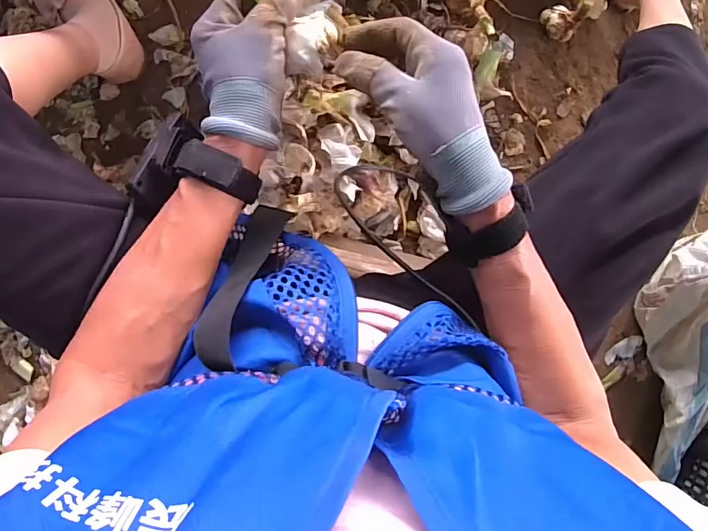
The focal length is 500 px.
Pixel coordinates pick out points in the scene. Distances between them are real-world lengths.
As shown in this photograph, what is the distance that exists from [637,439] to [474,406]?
780 mm

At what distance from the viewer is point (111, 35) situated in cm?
50.4

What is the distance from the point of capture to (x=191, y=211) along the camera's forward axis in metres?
0.313

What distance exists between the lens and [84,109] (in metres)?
0.605

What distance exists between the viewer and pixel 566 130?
0.673m

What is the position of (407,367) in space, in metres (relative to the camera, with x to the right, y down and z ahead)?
(0.035, 0.065, 0.315)

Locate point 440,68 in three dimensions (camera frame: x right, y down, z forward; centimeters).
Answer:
(5.7, -12.3, 29.6)

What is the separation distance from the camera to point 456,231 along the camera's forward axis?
0.343 metres

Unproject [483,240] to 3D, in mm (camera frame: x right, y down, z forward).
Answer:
(86, -15, 325)

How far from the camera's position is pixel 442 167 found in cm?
31.0

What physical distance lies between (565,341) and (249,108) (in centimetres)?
26.8

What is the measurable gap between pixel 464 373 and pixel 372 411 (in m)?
0.151

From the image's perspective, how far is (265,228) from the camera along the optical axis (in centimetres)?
37.8

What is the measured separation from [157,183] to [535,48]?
0.569m

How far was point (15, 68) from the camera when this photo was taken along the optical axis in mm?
324

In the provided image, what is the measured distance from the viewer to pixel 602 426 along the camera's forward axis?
313 mm
